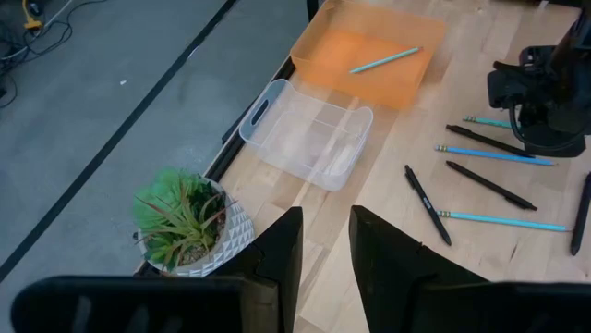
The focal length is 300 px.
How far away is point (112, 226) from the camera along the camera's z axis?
1487 mm

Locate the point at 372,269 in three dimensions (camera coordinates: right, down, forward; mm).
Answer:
(20, 27, 80)

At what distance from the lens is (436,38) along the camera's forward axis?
1.945 ft

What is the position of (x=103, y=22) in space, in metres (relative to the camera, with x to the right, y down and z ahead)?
(-1.489, -1.121, 2.262)

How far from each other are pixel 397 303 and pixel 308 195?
17.91 inches

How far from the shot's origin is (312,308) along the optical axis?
438mm

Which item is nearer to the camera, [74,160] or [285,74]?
[285,74]

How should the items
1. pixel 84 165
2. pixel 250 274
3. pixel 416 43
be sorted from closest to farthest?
pixel 250 274, pixel 416 43, pixel 84 165

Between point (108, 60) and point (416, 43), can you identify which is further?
point (108, 60)

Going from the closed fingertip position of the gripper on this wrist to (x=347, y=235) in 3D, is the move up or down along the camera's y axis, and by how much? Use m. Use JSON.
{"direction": "down", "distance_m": 0.087}

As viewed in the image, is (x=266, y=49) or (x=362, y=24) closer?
(x=362, y=24)

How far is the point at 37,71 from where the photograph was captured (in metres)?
2.107

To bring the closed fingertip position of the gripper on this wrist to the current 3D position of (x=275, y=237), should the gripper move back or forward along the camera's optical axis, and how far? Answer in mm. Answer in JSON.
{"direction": "back", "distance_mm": 32}

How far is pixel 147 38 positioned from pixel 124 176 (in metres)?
1.087

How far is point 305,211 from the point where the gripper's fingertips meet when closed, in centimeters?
40.1

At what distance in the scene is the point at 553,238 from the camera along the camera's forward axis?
1.427ft

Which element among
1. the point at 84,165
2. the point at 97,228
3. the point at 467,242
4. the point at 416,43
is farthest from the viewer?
the point at 84,165

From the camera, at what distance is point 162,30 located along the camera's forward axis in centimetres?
211.7

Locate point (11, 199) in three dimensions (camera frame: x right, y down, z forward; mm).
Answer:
(-1596, 167, 1646)

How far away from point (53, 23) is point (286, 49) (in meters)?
1.989

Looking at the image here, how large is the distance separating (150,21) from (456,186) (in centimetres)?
242.8

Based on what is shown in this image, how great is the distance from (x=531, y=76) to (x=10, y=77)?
9.767 ft

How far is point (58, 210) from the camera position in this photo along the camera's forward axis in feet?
5.163

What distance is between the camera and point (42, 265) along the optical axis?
1446 mm

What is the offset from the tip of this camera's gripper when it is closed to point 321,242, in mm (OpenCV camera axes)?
(28, 99, 371)

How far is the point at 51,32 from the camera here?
2.293 metres
